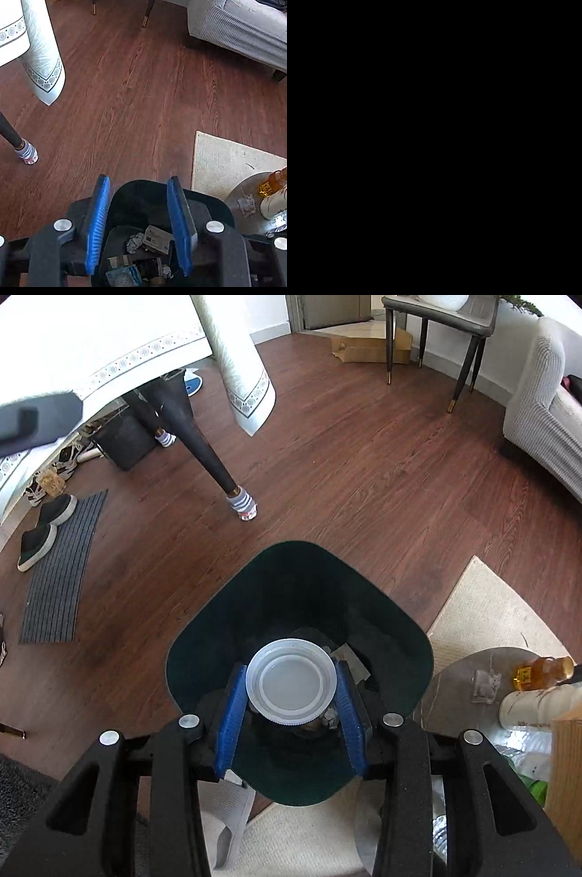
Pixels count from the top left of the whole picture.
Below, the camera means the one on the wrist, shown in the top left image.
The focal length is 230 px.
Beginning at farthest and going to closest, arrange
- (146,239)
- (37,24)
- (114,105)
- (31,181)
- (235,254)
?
(114,105)
(31,181)
(146,239)
(37,24)
(235,254)

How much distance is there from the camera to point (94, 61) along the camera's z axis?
913 mm

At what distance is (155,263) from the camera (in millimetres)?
507

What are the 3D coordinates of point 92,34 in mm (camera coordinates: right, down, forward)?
(-249, -531, 1018)

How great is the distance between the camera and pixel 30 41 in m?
0.29

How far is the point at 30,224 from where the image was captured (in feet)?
1.78

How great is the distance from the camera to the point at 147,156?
0.73 metres

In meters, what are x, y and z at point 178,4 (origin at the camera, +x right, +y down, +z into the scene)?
(0.256, -0.976, 1.406)

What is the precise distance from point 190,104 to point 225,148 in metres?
0.22

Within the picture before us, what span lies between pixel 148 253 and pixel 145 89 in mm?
598

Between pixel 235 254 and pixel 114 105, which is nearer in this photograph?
pixel 235 254

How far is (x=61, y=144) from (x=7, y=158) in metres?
0.18

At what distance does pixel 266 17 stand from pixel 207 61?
38.5 centimetres

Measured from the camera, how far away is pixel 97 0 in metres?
1.23

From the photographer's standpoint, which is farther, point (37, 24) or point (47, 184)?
point (47, 184)

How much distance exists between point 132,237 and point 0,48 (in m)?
0.51

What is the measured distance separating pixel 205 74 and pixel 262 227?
0.74m

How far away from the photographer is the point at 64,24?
1031 millimetres

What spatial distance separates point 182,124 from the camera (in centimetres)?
83.0

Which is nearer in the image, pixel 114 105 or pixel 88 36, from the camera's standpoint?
pixel 114 105

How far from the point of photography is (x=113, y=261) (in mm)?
523

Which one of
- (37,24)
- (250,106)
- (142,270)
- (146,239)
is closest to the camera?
(37,24)

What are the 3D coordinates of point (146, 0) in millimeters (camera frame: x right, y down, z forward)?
(26, -961, 1342)
